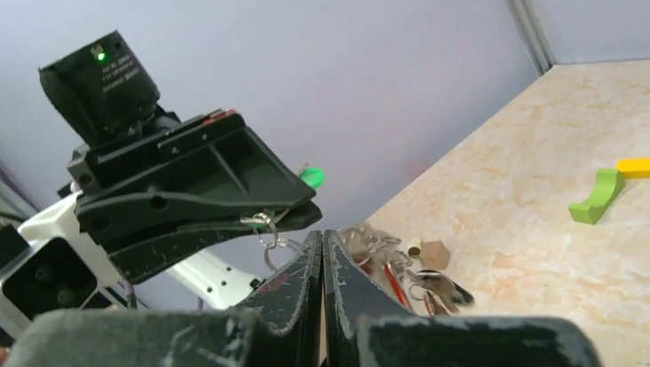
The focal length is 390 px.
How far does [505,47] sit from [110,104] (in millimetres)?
854

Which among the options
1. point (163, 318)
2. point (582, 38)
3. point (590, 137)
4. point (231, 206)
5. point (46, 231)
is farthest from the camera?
point (582, 38)

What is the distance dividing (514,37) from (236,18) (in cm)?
60.9

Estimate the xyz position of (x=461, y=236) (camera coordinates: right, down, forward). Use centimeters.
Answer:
(20.7, 8.0, 57.8)

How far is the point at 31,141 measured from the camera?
0.650m

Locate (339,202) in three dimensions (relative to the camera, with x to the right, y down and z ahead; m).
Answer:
(0.032, 0.041, 0.829)

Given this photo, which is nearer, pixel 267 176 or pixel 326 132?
pixel 267 176

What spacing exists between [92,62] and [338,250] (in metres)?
0.215

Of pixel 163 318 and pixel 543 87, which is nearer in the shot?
pixel 163 318

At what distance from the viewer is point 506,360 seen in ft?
0.101

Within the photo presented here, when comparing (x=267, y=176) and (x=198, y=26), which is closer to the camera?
(x=267, y=176)

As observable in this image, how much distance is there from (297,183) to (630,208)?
45.2 cm

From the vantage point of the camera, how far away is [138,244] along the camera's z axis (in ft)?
0.680

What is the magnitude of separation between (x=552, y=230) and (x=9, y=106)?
0.841 metres

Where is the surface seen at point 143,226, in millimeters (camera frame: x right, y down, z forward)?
(-95, 22, 202)

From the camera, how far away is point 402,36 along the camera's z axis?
782 mm

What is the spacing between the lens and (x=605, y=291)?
38.3 centimetres

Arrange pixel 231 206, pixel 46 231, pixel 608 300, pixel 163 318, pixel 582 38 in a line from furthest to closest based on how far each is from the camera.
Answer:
pixel 582 38
pixel 608 300
pixel 46 231
pixel 231 206
pixel 163 318

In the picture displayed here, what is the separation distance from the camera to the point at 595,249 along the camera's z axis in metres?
0.426

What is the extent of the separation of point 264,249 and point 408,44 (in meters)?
0.524

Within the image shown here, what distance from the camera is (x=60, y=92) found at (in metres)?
0.227

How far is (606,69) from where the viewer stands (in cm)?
69.5

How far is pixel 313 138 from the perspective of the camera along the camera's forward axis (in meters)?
0.781
